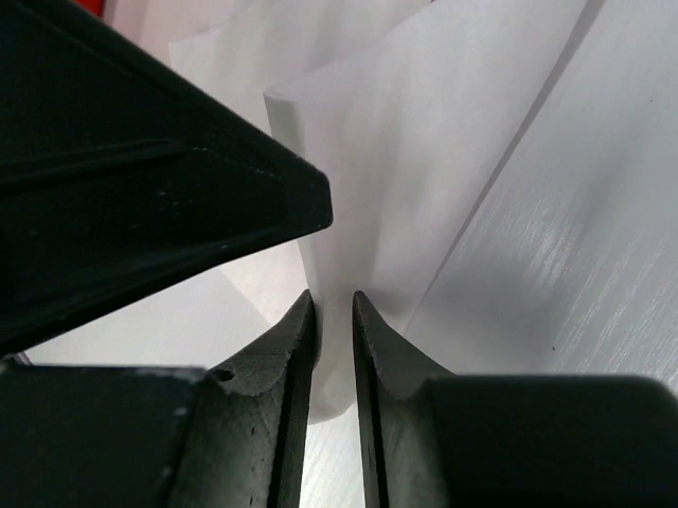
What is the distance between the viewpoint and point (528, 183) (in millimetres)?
130

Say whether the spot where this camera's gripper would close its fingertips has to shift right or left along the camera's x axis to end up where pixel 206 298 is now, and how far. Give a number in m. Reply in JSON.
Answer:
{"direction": "left", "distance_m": 0.067}

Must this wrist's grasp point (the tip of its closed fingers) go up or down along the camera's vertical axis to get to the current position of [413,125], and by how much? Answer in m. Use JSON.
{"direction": "up", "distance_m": 0.064}

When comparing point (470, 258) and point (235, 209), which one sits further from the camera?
point (470, 258)

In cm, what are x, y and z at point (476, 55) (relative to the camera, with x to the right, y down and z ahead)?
(4.5, -6.6, 13.7)

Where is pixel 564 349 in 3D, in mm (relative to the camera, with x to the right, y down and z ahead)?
(68, 29, 125)

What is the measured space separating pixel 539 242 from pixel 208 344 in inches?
6.46

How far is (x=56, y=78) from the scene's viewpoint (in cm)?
6.3

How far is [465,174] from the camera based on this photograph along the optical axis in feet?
0.461

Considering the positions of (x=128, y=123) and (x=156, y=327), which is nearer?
(x=128, y=123)

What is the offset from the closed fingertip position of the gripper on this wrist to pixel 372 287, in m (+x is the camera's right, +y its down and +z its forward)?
(0.015, -0.005, 0.011)

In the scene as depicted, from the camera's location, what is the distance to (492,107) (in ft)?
0.444

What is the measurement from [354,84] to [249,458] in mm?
145

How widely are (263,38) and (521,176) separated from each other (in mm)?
134

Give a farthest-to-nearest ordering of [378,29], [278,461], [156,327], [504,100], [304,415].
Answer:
[156,327], [378,29], [504,100], [304,415], [278,461]

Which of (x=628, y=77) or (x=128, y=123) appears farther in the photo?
(x=628, y=77)

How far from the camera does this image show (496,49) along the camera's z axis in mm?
134

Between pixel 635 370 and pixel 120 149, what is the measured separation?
0.138m

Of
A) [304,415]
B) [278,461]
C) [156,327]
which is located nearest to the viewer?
[278,461]

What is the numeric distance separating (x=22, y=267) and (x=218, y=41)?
0.177 metres

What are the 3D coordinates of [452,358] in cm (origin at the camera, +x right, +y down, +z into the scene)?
(3.9, 3.6, 14.4)

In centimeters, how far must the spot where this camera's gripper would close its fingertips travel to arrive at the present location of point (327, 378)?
4.0

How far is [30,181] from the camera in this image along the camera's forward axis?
0.064 m

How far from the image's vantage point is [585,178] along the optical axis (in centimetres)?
12.1

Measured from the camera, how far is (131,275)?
0.247 ft

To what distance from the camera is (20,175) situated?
0.207 ft

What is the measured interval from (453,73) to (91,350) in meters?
0.281
